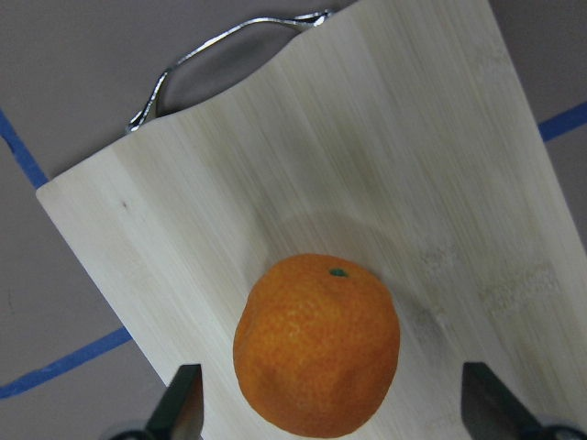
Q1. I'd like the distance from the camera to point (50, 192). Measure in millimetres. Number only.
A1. 192

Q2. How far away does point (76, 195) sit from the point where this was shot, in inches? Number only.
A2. 7.5

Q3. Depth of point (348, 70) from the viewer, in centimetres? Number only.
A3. 16.3

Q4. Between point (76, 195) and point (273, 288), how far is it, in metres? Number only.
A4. 0.102

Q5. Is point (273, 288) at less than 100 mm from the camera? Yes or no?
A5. No

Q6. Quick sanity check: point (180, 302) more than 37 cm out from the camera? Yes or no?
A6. No

